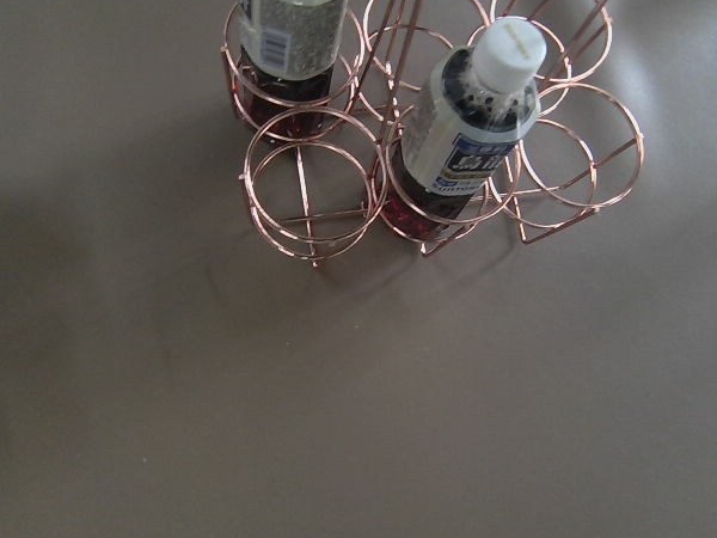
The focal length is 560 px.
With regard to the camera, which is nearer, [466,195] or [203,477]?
[466,195]

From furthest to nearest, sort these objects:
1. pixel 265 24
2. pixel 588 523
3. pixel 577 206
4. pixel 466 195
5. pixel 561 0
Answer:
pixel 561 0 → pixel 577 206 → pixel 588 523 → pixel 466 195 → pixel 265 24

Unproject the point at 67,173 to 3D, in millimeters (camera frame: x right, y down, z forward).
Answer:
(-227, -74, 435)

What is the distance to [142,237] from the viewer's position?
0.435 metres

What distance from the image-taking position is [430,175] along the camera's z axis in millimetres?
350

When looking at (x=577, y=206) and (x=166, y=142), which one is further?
(x=577, y=206)

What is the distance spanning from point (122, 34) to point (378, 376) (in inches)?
13.88

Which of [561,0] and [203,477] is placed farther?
[561,0]

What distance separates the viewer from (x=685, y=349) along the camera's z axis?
0.484 metres

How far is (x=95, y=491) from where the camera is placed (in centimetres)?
39.8

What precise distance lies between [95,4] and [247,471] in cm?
40.0

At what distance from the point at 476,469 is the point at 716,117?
410mm

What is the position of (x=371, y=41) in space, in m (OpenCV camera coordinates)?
(0.011, -0.204, 0.497)

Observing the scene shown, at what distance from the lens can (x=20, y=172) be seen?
1.412ft

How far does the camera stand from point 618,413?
464 millimetres

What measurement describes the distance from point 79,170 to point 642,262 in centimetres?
48.1

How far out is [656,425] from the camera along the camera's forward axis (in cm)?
46.7

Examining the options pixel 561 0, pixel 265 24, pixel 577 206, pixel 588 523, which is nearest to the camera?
pixel 265 24

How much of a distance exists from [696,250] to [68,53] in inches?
22.43

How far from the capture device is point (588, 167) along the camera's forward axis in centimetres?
50.4

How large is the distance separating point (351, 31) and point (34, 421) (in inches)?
15.94

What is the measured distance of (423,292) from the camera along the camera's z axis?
0.460m

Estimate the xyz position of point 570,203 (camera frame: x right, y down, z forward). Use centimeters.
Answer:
(18.7, -5.7, 48.8)
